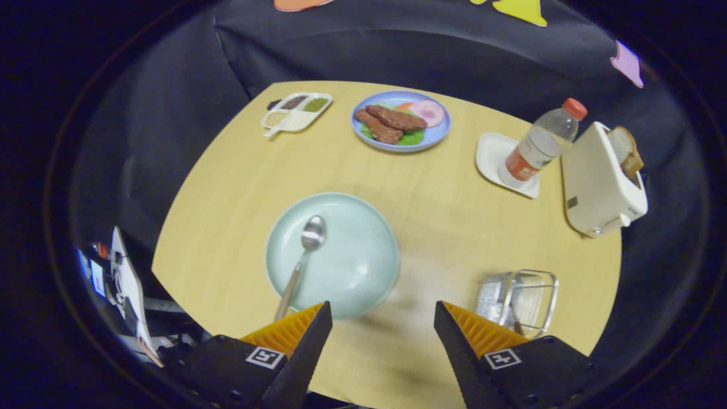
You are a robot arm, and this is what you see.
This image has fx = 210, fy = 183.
Can you measure the plate @ <355, 252> to the point at <539, 92>? A rough figure will do. Say it as you would aloud.
Answer:
Six hundred seventy-seven millimetres
Need depth of the plate @ <355, 252> from the camera. A rough figure will do. Say it as you would aloud.
Answer:
Three hundred seven millimetres
What's the depth to the point at <237, 92>? A rough figure will do. Say it as you would aloud.
Answer:
Seven hundred seventeen millimetres
What is the distance between the camera and the point at <539, 92>? A rough figure will do. Say it as you would aloud.
Answer:
Three hundred fifty-two millimetres
Estimate the camera's range to the spoon @ <301, 258>. A rough figure will do. Say it as you would aloud.
Answer:
Three hundred two millimetres
Going by depth from the camera, is the point at <468, 333> the nearer one relative to the point at <344, 224>?
Answer:
Yes
Compute the depth of the point at <384, 215> in camera coordinates. A rough figure will do. Say it as you would aloud.
Answer:
Three hundred thirty-seven millimetres
Estimate the camera's range to the point at <476, 209>. A rough figure will do. Say it as you would aloud.
Answer:
Three hundred eighteen millimetres
